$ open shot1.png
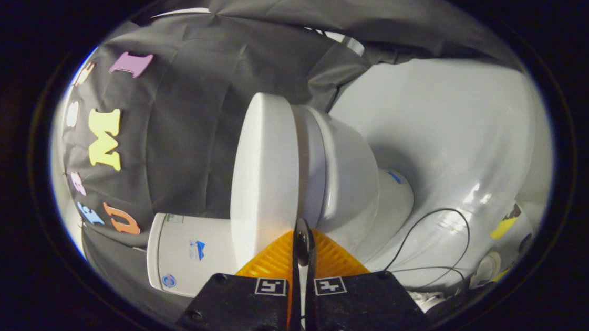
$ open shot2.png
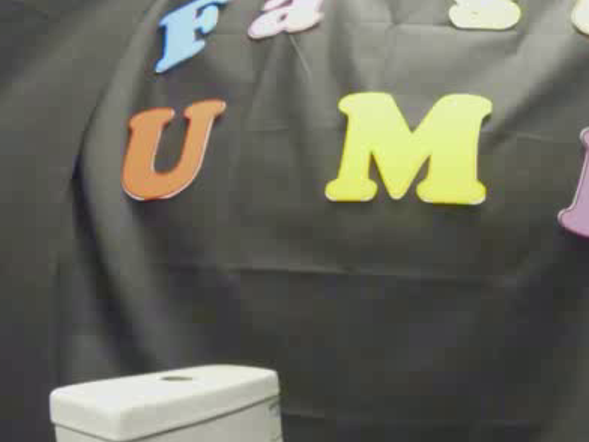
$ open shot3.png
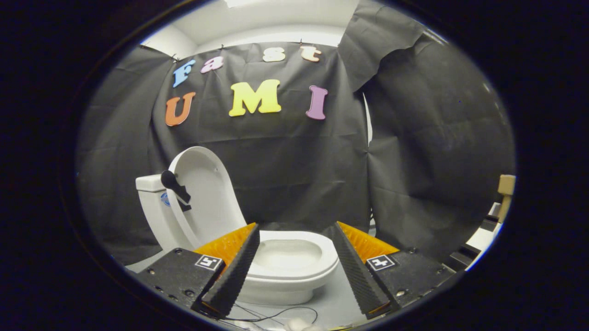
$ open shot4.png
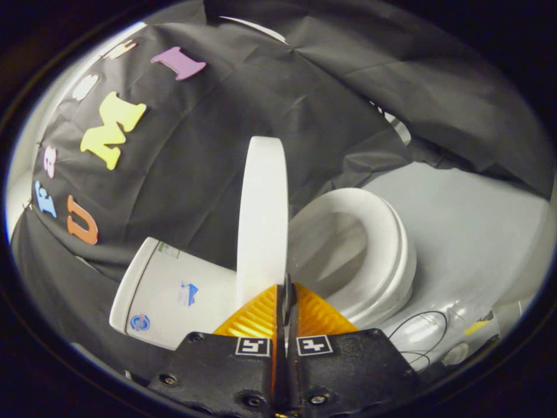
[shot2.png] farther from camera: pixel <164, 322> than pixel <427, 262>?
Yes
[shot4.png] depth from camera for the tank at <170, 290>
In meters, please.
0.372 m.
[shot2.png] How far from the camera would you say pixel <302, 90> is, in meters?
Estimated at 1.309 m.
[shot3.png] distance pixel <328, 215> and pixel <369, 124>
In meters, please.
About 0.885 m, straight-line.
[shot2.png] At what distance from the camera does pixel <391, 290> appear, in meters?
I'd estimate 1.146 m.
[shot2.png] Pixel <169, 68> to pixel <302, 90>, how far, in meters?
roughly 0.527 m
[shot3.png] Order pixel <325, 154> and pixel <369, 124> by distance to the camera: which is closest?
Pixel <369, 124> is nearer.
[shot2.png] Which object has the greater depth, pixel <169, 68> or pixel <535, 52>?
It would be pixel <169, 68>.
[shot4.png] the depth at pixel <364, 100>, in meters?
About 0.729 m.
